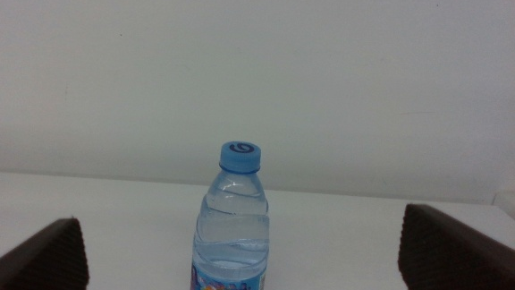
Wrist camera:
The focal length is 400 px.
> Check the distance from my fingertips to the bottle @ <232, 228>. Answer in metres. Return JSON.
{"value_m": 0.233}
